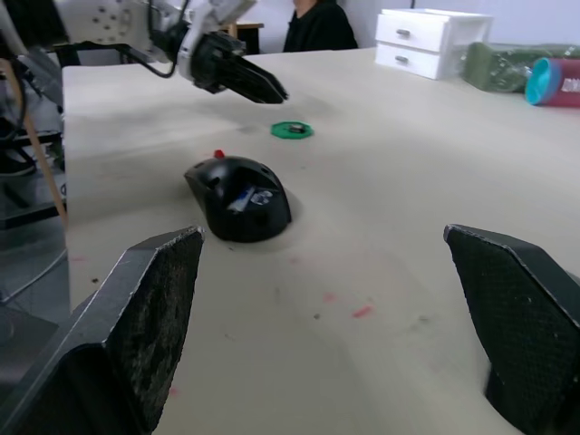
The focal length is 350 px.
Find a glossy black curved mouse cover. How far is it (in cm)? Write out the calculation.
Location: (240, 195)
Endpoints: (206, 214), (278, 179)
Apparent span = √((278 − 206)² + (214 − 179)²) = 80 px
Physical span ≈ 5.9 cm
Distance = focal length × physical span / apparent span = 350 × 5.9 / 80 = 25.8 cm
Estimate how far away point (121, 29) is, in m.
0.357
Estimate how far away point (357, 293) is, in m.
0.198
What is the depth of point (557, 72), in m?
0.489
